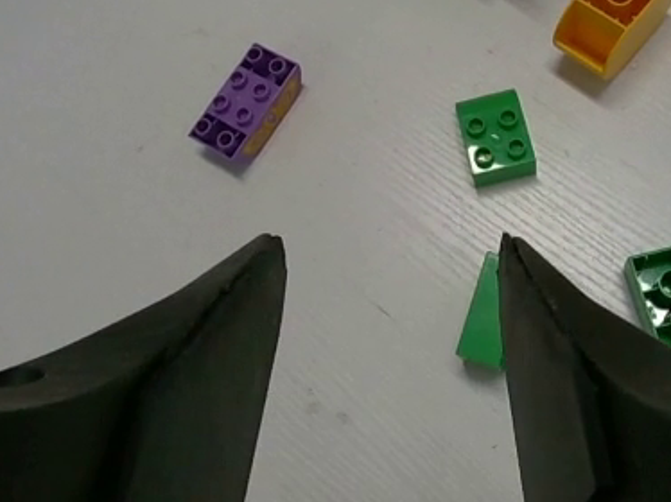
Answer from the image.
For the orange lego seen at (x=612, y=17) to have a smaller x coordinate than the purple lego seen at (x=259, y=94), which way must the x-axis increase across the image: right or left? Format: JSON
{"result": "left"}
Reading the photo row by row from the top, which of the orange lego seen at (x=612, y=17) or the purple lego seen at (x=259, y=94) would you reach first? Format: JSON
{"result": "the orange lego"}
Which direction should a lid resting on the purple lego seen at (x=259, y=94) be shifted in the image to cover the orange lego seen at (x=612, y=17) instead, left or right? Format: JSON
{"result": "right"}
